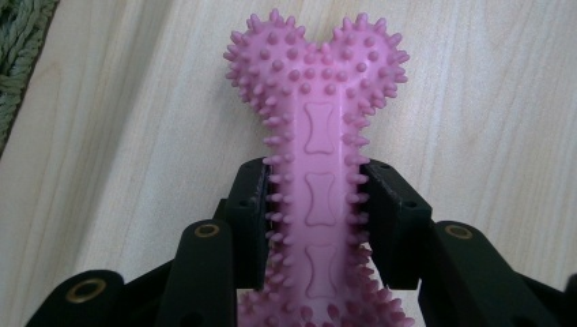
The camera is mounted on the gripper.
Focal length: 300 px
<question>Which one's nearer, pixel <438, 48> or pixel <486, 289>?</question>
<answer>Pixel <486, 289></answer>
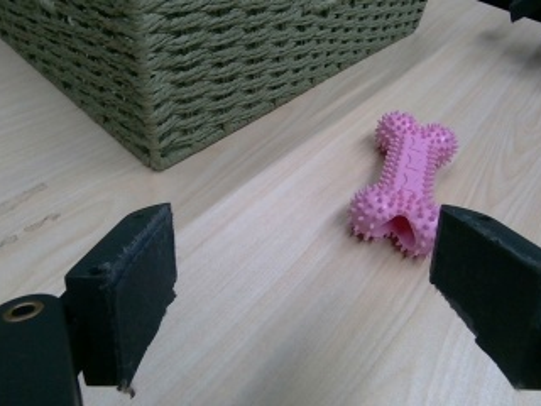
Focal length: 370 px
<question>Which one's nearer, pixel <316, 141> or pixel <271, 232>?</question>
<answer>Pixel <271, 232></answer>
